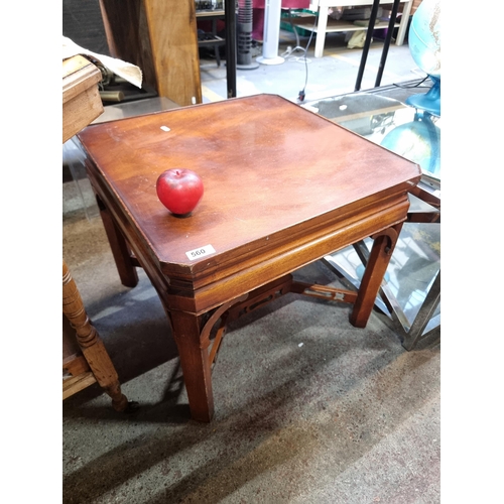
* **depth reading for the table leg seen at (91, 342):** 85.4 centimetres
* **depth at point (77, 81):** 68.0 centimetres
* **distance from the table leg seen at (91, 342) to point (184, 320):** 18.4 centimetres
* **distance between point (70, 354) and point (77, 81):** 47.2 centimetres
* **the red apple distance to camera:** 75.3 centimetres
